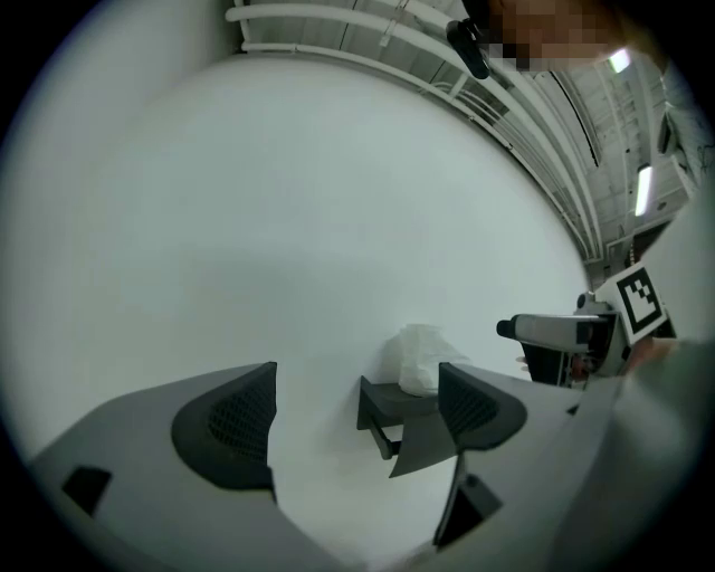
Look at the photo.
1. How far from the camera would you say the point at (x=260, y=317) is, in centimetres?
20
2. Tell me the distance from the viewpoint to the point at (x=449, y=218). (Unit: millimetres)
321
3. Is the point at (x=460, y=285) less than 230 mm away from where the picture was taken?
no
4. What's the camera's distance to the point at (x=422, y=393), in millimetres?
180
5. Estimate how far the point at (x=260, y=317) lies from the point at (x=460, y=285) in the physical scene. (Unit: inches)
14
